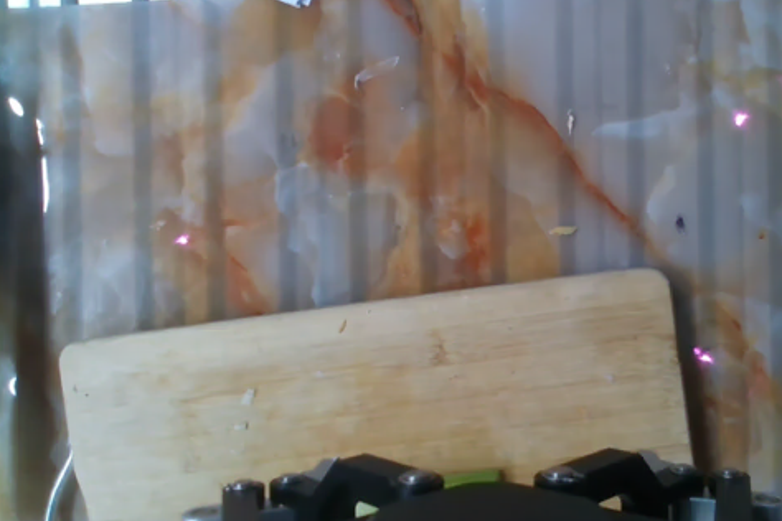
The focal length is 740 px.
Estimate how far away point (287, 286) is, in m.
0.418
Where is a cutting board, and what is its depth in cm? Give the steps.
Position in the image: (383, 399)
Edge pixels: (75, 455), (681, 370)
Size in the image = sqrt((681 - 75)^2 + (455 - 370)^2) = 612 px
Actual size: about 32.6 cm
Depth = focal length * actual size / size in the image = 740 * 32.6 / 612 = 39.4 cm
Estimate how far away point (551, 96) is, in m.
0.420
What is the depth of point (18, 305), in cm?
41.5
